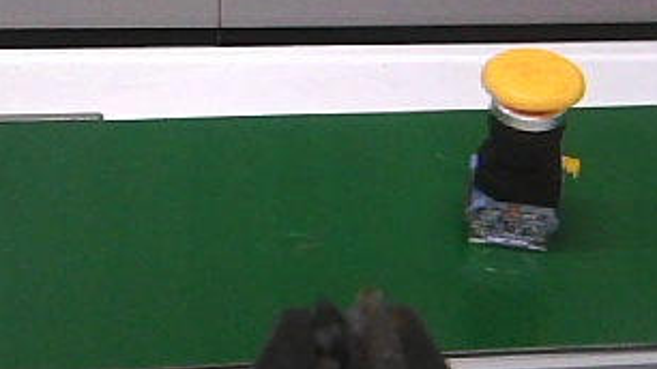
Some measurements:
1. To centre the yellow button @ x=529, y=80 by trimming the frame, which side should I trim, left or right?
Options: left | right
left
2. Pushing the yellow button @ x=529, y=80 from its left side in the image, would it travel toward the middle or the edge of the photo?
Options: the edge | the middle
the edge
